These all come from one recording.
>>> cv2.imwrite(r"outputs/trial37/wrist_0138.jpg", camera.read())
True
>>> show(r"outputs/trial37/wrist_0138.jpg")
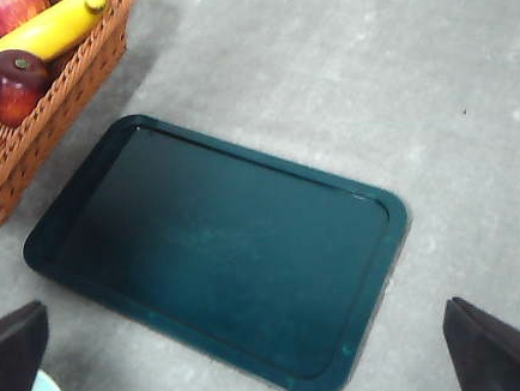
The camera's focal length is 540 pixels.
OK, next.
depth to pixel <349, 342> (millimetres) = 353
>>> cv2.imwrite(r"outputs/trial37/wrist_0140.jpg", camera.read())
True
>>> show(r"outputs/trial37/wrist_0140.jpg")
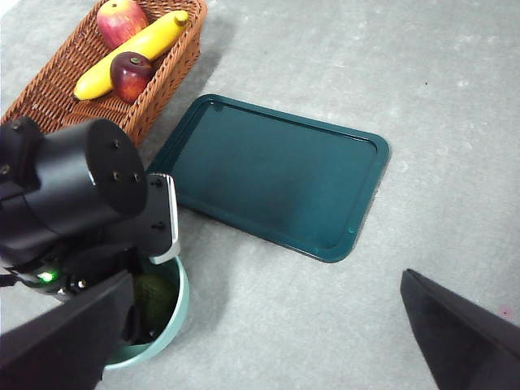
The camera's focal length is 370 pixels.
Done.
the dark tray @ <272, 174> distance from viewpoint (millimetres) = 429
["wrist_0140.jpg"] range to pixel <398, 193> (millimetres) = 392
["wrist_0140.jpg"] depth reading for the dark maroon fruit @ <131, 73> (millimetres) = 465
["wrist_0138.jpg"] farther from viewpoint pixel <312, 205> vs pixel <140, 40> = pixel <140, 40>
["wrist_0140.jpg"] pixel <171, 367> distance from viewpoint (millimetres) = 349
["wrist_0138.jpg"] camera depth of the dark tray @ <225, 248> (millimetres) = 404
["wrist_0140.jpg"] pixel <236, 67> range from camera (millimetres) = 533
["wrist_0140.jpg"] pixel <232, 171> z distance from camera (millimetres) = 442
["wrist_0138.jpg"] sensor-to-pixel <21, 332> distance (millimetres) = 109
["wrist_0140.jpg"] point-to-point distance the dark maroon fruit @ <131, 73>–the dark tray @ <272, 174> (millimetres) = 223
